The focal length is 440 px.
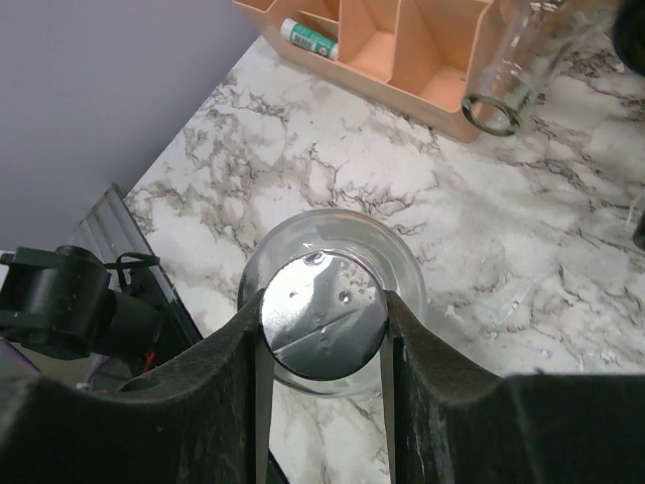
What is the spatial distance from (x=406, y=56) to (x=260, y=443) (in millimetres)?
352

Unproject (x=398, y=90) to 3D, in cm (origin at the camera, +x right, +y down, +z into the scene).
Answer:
(6.5, -13.0, 37.1)

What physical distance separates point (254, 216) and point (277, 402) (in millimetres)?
197

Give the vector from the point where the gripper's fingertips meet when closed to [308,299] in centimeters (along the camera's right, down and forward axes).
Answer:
(-0.7, -0.4, -3.2)

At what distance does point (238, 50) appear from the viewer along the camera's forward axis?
0.657 meters

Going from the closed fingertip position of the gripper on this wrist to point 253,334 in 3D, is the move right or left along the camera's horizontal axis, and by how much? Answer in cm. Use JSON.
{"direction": "left", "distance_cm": 2.0}

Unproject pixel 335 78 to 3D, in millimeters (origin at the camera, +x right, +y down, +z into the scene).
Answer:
(14, -178, 475)

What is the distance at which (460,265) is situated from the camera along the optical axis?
0.321 meters

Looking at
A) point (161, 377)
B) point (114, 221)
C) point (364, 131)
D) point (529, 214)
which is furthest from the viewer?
point (114, 221)

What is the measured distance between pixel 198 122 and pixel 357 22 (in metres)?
0.285

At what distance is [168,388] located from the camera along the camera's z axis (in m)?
0.071

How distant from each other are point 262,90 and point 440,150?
0.930 ft

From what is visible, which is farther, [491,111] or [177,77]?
[177,77]

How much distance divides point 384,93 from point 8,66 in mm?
447

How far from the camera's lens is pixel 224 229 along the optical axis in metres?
0.488

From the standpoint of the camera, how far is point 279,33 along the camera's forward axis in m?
0.478

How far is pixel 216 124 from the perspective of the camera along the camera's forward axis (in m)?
0.588

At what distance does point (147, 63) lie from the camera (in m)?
0.603

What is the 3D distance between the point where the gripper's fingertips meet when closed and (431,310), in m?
0.189

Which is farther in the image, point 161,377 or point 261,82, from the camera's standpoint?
point 261,82

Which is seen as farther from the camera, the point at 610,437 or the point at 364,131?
the point at 364,131

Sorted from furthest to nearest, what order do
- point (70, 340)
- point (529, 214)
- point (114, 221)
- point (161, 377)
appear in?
point (114, 221), point (70, 340), point (529, 214), point (161, 377)

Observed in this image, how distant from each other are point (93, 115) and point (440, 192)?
491 mm

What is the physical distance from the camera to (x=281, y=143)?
0.494 meters

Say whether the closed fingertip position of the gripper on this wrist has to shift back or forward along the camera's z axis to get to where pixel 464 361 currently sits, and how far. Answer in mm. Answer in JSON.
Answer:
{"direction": "back", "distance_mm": 64}

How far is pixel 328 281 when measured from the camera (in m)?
0.118

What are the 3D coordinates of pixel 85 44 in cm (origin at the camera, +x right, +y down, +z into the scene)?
(-29.4, -24.5, 55.6)
